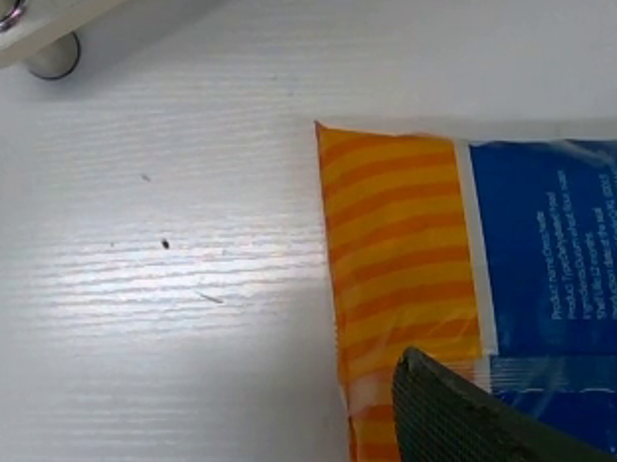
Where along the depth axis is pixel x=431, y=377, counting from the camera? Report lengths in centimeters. Around 12.8 centimeters.
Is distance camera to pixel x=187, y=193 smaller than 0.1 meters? No
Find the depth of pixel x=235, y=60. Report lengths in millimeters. 329 millimeters from the camera.
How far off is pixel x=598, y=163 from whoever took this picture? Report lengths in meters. It's 0.284 meters away.
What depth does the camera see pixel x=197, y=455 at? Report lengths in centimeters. I'd say 31.2 centimeters.
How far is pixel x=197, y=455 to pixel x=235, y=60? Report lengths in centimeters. Approximately 16.4 centimeters.
